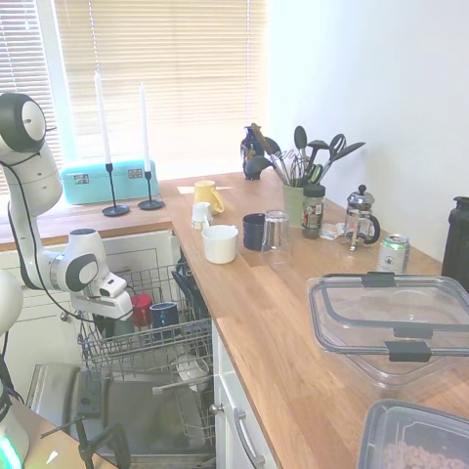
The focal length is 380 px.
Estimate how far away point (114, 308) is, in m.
1.042
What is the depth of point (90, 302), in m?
1.082
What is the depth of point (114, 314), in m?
1.052
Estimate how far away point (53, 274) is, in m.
0.909
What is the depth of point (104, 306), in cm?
106.0
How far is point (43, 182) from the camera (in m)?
0.783
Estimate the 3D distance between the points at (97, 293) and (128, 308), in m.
0.094
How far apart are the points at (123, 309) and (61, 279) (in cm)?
20.0
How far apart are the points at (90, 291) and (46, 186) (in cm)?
34.8
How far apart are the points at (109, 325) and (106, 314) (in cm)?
5.1
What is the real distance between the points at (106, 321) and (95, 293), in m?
0.116
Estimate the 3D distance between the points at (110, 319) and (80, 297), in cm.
10.8
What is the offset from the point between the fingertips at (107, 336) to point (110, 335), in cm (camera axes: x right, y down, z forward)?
1.1, -0.5, -0.9
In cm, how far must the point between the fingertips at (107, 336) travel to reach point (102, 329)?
3.4
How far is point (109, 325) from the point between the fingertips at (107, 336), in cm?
4.8
